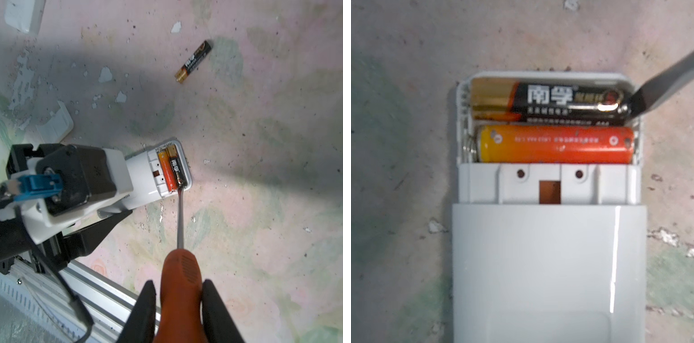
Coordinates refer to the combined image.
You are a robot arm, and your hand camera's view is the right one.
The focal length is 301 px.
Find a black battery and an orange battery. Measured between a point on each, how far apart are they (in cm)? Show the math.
Black battery: pixel (549, 99), depth ≈ 8.1 cm
Orange battery: pixel (554, 145), depth ≈ 8.1 cm
Difference across the image ≈ 1.2 cm
Depth difference = 8.1 − 8.1 = 0.0 cm
Distance = √(difference across the image² + depth difference²) = √(1.2² + 0.0²) = 1.2 cm
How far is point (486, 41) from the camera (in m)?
0.092
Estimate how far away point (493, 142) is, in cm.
8.1
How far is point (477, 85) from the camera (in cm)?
8.3
